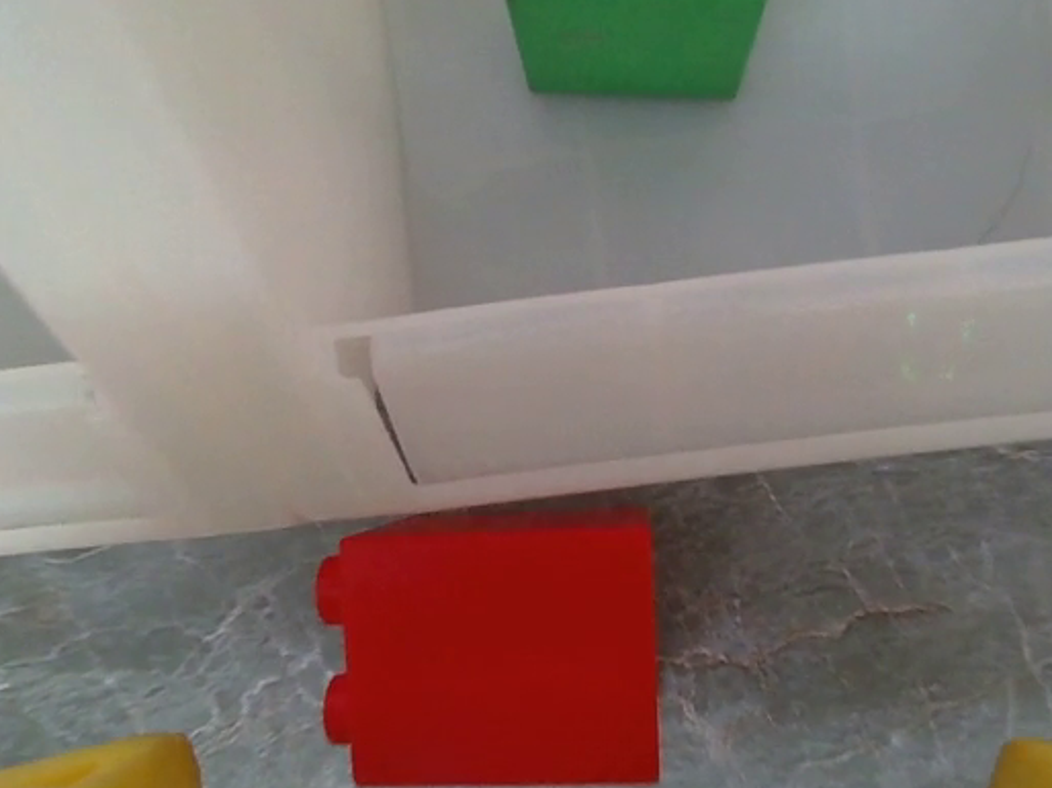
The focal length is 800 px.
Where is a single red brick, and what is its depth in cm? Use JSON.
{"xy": [498, 647], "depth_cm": 9.6}
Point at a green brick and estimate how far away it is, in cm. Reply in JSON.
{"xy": [633, 39], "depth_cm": 10.7}
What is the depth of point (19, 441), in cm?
8.7
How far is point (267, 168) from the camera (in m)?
0.072
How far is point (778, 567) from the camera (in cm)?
12.6
